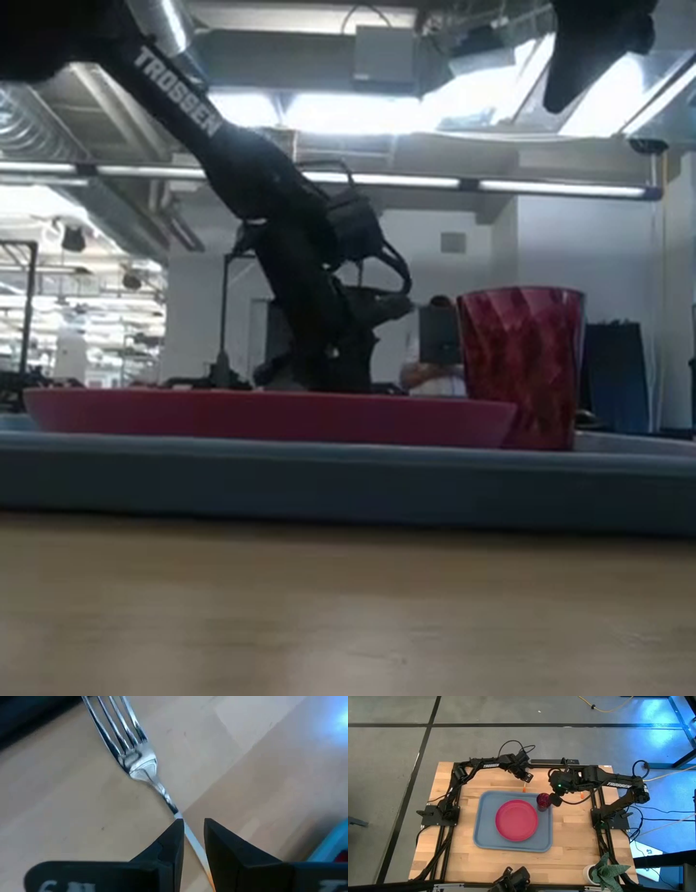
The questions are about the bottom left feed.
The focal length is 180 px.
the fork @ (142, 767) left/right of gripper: left
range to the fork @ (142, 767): 0.12 m
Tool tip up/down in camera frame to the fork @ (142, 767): up
